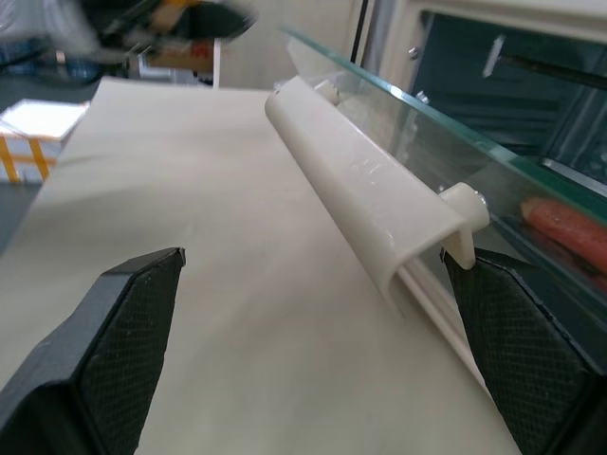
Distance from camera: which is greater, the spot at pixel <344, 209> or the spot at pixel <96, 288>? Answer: the spot at pixel <344, 209>
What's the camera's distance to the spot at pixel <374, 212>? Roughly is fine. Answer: 10cm
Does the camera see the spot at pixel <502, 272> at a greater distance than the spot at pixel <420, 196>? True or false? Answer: false
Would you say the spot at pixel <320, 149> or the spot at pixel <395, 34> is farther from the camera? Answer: the spot at pixel <395, 34>
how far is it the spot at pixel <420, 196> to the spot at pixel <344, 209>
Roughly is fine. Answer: 2cm
